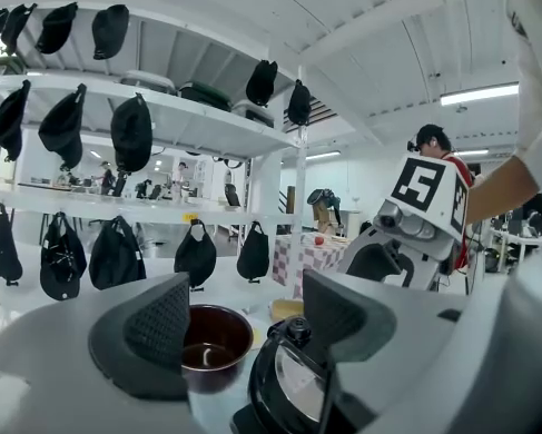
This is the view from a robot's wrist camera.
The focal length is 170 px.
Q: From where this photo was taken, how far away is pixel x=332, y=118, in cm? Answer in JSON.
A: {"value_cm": 348.2}
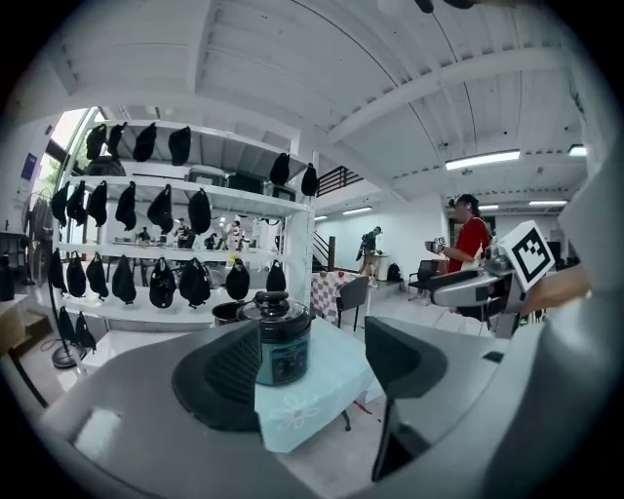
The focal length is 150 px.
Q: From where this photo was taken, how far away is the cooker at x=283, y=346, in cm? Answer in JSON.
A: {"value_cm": 34.5}
